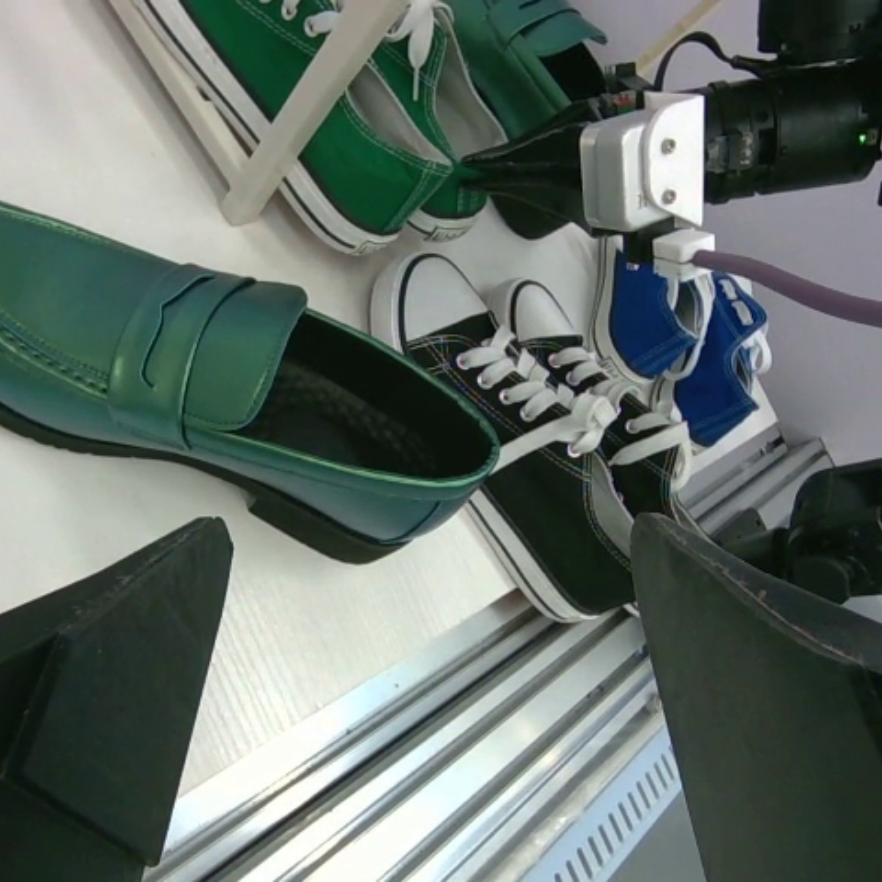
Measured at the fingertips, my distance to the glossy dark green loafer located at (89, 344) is 193 millimeters.
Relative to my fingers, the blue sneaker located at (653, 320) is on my right.
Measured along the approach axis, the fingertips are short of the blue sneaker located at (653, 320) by 344 millimeters.
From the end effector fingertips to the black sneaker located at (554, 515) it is 281 millimeters.
